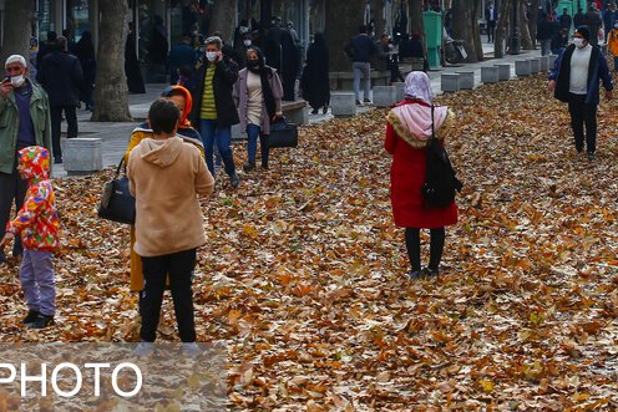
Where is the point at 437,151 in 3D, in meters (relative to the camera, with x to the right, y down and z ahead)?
(1.02, -0.43, 14.66)

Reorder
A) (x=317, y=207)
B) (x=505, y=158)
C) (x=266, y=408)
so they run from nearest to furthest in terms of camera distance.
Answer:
1. (x=266, y=408)
2. (x=317, y=207)
3. (x=505, y=158)

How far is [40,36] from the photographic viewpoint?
1764 inches

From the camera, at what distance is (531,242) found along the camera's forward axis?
57.7 ft

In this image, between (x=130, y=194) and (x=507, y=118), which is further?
(x=507, y=118)

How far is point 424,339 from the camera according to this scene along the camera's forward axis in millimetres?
12637

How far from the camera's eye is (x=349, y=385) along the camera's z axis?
11177mm

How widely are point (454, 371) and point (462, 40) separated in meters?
52.4

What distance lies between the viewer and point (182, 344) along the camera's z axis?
1174cm

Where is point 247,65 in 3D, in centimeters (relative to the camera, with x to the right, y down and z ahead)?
(-78, -179, 2370)

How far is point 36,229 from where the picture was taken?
12.3 meters

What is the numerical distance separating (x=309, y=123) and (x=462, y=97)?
8797 millimetres

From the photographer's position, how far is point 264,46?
1404 inches

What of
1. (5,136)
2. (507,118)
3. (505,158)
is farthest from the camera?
(507,118)

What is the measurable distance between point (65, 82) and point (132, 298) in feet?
41.0

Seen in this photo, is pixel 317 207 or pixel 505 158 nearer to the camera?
pixel 317 207

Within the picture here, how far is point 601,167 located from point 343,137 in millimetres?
6852

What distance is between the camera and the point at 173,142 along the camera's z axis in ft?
37.1

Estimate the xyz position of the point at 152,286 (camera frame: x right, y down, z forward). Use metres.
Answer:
(-0.95, 0.49, 11.43)

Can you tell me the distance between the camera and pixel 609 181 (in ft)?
76.3

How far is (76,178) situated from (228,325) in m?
11.3

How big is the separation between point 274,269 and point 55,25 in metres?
31.7

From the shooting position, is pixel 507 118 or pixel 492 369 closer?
pixel 492 369
